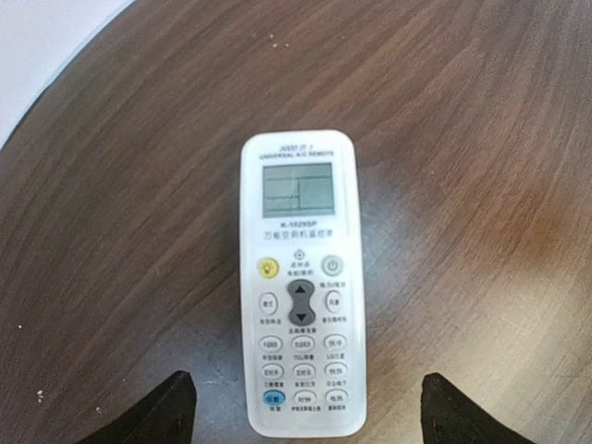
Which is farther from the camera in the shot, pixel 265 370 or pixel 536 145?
pixel 536 145

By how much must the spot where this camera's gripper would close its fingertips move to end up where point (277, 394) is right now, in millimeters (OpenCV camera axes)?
(-11, 12, 19)

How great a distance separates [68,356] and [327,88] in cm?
21.9

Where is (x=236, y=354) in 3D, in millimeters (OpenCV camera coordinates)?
(-32, 59, 138)

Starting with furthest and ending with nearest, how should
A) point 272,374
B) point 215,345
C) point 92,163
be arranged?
point 92,163, point 215,345, point 272,374

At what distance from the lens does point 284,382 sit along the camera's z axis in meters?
0.114

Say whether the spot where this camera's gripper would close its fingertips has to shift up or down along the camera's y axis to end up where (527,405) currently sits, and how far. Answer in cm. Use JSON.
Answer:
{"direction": "down", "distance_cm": 4.4}

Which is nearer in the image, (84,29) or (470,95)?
(470,95)

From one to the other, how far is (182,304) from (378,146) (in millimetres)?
126

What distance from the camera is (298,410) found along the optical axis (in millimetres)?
111

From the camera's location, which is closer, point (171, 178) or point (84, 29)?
point (171, 178)

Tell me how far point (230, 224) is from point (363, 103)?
9.4 centimetres

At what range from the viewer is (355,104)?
156mm

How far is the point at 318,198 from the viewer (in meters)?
0.125

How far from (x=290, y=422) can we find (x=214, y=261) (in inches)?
3.21

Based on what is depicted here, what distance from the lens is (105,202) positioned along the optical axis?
0.507 ft

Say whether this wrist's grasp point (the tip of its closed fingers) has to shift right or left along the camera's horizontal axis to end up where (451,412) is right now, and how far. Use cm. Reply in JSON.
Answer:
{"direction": "right", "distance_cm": 3.9}

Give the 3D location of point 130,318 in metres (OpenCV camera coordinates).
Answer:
(-0.091, 0.046, 0.143)

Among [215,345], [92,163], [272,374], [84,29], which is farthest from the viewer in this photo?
[84,29]

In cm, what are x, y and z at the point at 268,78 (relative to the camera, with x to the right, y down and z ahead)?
(-2.0, -8.6, 16.1)

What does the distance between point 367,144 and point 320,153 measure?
0.036 m

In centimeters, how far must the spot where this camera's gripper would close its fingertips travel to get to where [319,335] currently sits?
2.7

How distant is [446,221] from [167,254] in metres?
0.140

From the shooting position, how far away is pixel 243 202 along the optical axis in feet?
0.414

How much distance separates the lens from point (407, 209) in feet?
0.475

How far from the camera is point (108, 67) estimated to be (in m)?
0.173

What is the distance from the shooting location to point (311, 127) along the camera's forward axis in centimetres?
15.4
